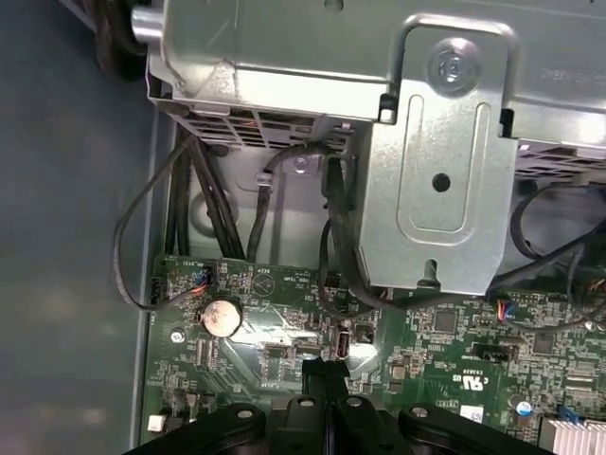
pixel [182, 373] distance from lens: 20.8 cm.
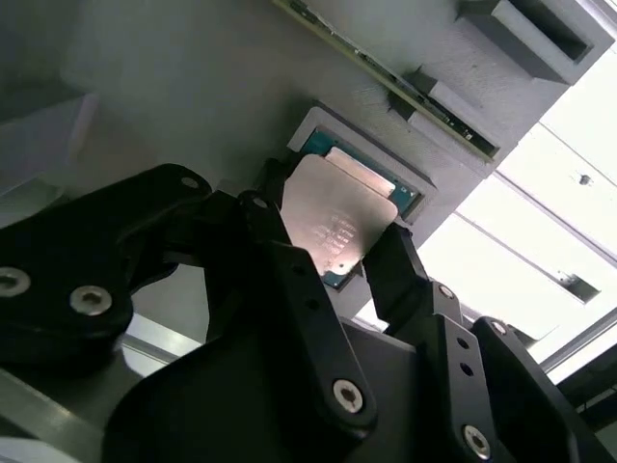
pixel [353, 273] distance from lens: 15.6 cm.
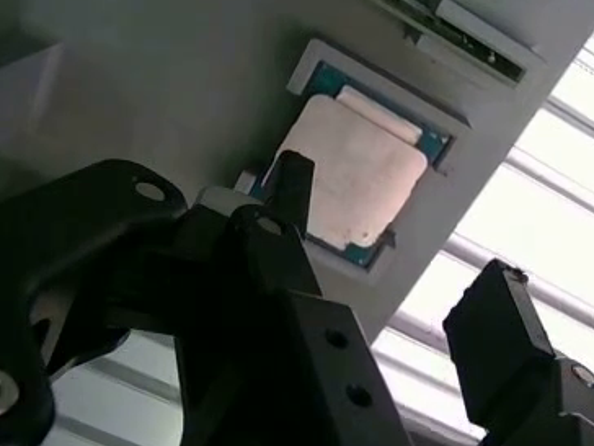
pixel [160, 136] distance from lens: 22.2 cm.
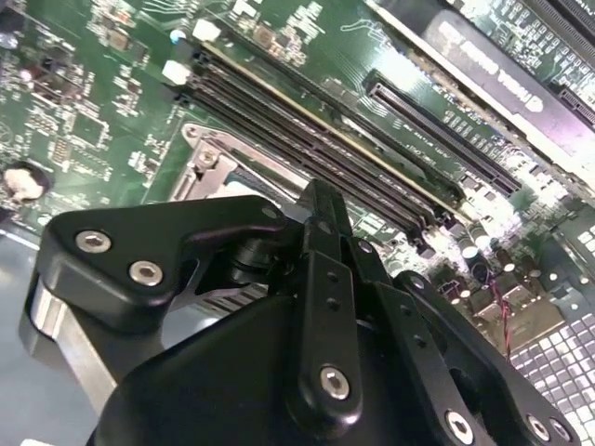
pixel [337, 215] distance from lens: 13.7 cm.
